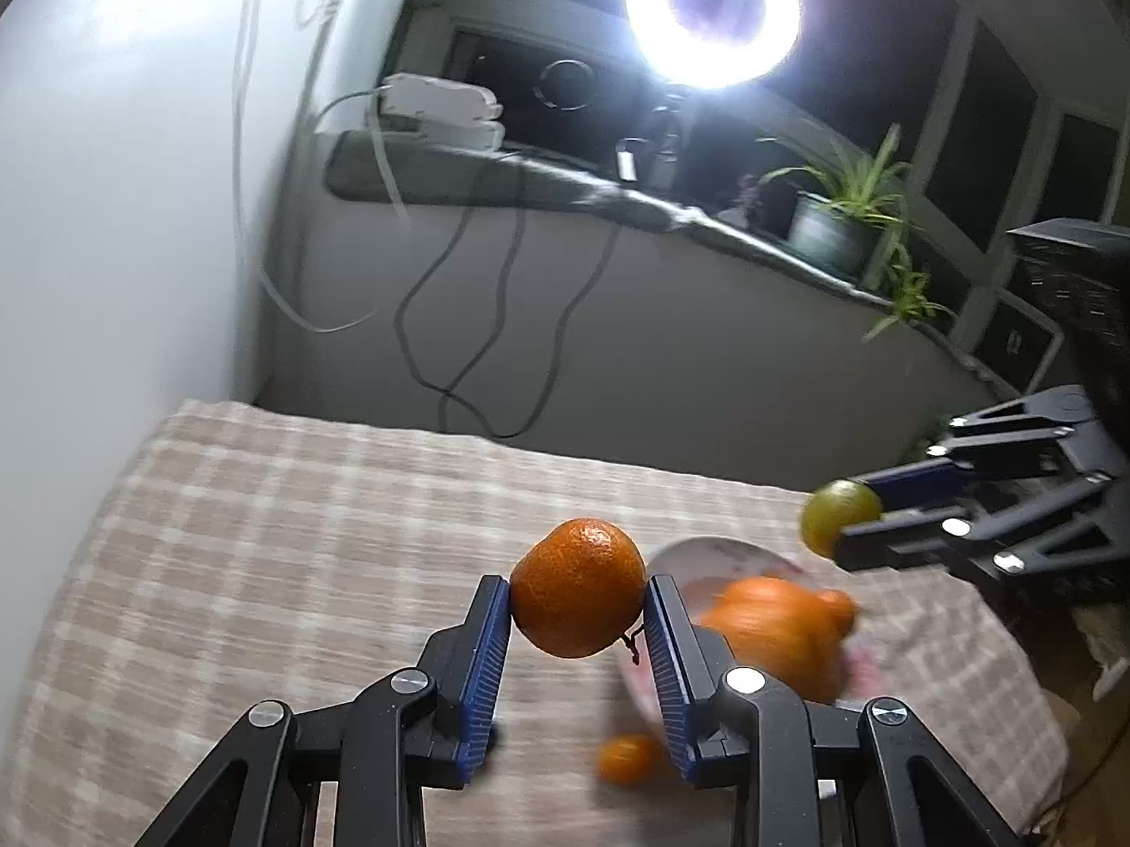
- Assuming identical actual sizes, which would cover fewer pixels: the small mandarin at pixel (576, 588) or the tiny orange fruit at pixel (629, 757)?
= the tiny orange fruit
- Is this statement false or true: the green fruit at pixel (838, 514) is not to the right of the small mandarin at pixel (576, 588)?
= false
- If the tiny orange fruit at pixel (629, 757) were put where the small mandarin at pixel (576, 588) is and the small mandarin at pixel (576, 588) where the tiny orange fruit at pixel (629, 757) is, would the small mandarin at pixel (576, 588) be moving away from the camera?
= yes
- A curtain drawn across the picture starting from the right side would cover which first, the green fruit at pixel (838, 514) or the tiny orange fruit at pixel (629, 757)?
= the green fruit
